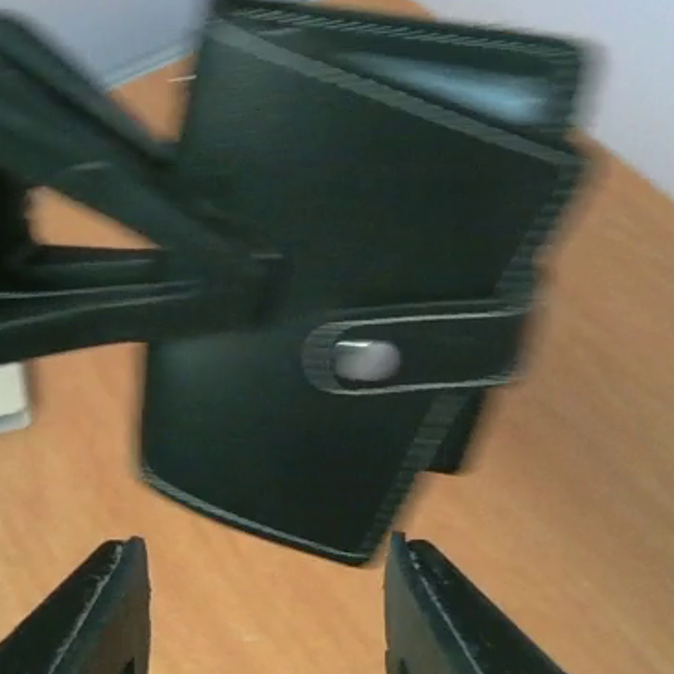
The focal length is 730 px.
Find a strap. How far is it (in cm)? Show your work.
Location: (400, 348)
Edge pixels: (302, 356), (520, 340)
Apparent span = sqrt((520 - 302)^2 + (356 - 340)^2) = 219 px
Real span ≈ 4.3 cm
Depth = focal length * real span / apparent span = 730 * 4.3 / 219 = 14.3 cm
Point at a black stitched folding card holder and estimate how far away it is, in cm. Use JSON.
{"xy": [391, 151], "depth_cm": 13.0}
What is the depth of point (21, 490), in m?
0.46
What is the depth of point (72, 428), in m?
0.48
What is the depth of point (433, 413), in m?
0.15
